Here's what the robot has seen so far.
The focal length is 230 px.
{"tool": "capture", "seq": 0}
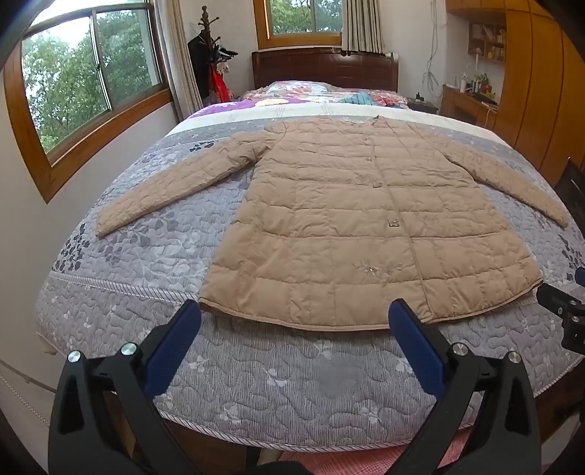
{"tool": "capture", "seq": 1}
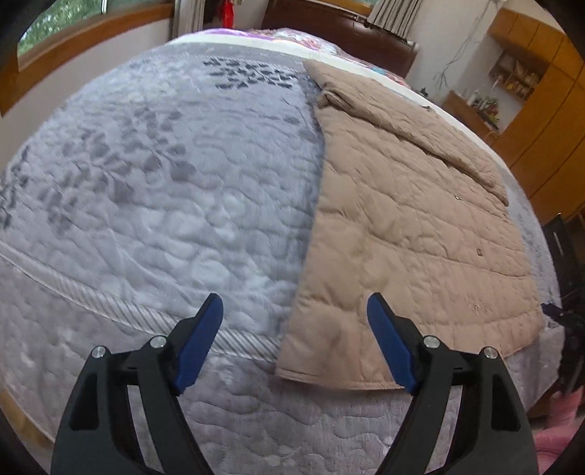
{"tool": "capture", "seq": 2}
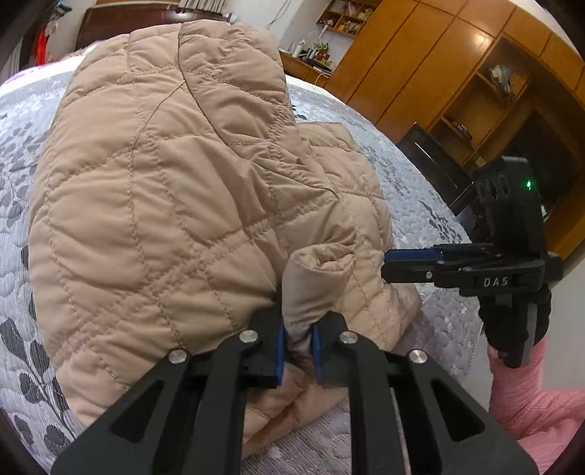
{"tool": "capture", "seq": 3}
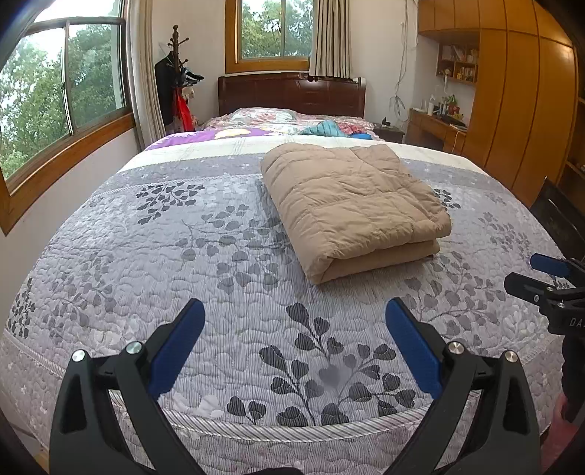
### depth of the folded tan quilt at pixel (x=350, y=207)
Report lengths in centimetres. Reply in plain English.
Estimated at 27.3 centimeters.

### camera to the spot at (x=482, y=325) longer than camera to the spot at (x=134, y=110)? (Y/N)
N

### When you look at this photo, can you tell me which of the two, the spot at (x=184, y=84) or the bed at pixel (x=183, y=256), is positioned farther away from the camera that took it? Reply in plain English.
The spot at (x=184, y=84), I'd say.

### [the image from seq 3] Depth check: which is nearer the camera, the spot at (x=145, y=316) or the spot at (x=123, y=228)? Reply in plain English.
It looks like the spot at (x=145, y=316) is nearer.

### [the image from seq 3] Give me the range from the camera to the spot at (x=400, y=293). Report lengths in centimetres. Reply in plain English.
About 26.6 centimeters from the camera.

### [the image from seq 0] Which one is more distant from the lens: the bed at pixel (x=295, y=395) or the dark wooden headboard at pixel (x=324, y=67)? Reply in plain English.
That would be the dark wooden headboard.

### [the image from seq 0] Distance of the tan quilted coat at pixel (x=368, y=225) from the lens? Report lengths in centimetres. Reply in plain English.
Somewhere near 28.9 centimeters.

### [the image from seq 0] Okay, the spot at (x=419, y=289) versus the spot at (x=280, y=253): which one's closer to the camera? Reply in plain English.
The spot at (x=419, y=289), I think.

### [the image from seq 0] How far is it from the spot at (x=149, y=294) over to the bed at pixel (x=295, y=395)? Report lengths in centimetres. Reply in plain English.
Straight line: 22.5 centimeters.

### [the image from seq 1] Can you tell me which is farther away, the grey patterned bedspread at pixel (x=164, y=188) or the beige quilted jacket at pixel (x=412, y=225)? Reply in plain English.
The beige quilted jacket is the farther one.

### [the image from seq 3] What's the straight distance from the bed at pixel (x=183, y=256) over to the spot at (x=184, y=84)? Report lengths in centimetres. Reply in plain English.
Around 227.8 centimeters, point to point.

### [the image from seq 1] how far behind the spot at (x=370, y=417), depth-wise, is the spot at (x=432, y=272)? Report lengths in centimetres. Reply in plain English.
I'd say 5.7 centimeters.

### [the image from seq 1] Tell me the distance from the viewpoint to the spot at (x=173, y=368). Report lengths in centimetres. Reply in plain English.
Looks like 5.8 centimeters.

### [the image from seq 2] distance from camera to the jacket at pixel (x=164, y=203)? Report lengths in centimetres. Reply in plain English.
Roughly 9.4 centimeters from the viewpoint.

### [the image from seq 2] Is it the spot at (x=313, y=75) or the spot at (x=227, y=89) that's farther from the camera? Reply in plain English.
The spot at (x=313, y=75), it's more distant.

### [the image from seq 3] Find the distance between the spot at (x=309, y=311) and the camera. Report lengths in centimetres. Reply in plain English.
It's 25.0 centimeters away.

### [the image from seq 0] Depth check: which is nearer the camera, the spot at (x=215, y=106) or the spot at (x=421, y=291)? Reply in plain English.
The spot at (x=421, y=291), I think.

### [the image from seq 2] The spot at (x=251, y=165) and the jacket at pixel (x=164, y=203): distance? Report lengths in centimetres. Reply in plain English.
It comes to 5.2 centimeters.

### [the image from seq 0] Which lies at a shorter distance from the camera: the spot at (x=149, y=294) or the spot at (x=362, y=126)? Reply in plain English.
The spot at (x=149, y=294) is nearer.

